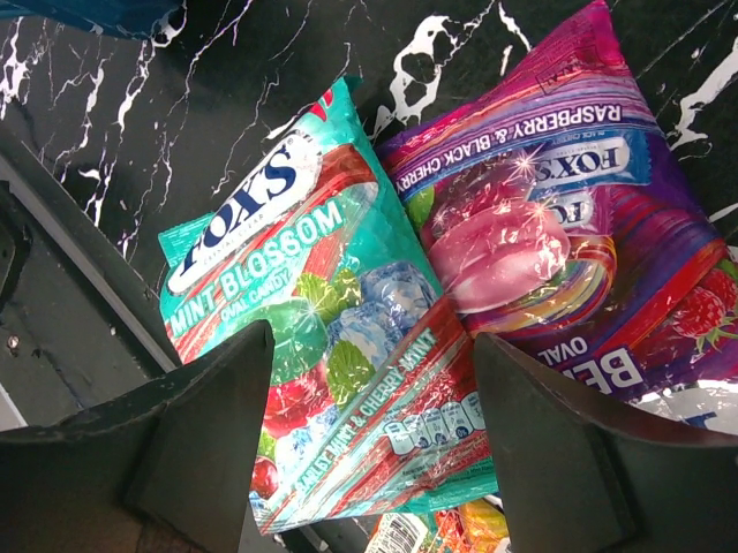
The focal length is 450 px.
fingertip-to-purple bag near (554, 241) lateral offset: Right: 56 mm
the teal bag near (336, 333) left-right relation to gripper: Left
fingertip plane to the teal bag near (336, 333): 7 mm
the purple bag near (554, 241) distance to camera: 136 mm
